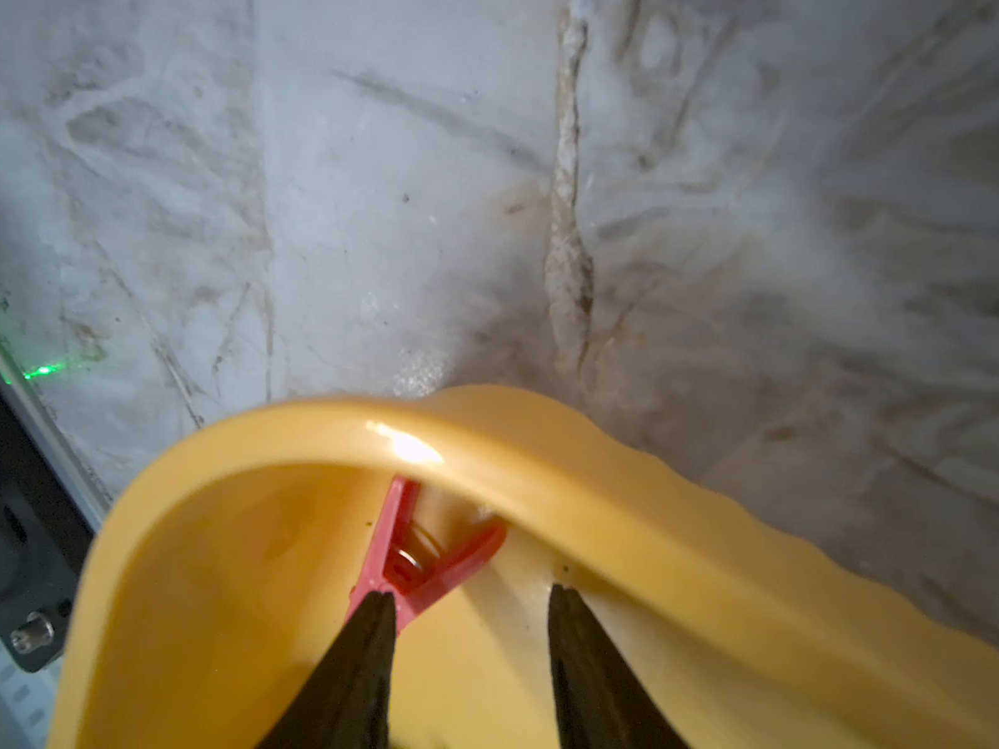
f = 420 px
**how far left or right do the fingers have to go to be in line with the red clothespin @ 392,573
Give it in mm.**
21 mm left

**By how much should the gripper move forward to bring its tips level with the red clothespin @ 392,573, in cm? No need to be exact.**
1 cm

